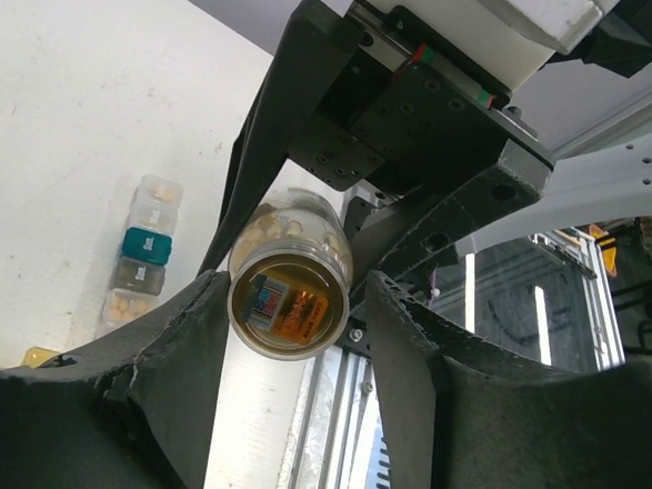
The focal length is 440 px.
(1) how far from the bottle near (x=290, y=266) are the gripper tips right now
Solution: 1.0 centimeters
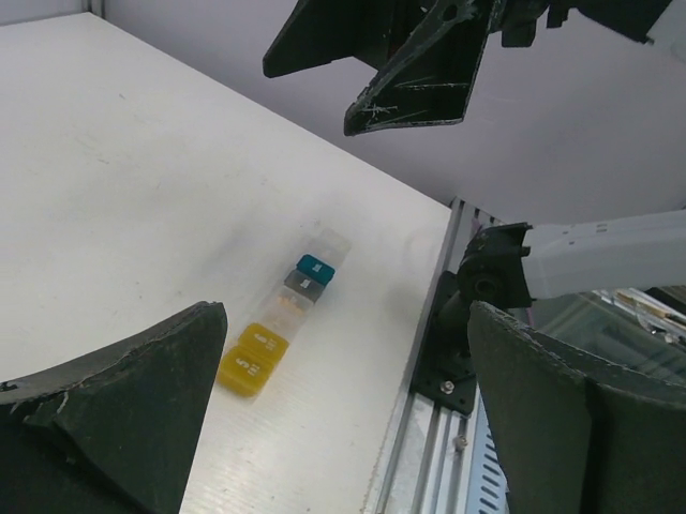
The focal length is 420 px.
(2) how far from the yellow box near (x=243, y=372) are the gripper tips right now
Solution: 22.8 centimeters
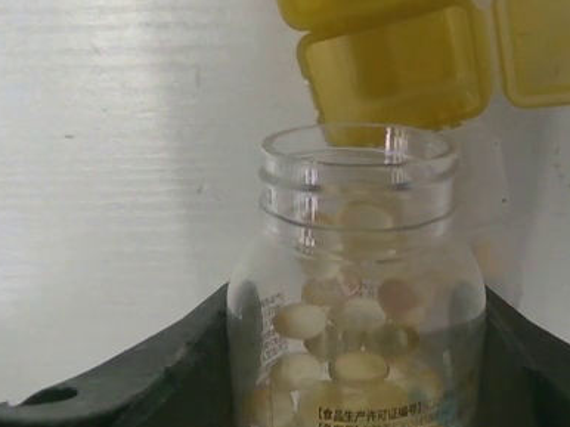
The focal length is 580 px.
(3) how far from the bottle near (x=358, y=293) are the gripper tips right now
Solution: 5.5 centimeters
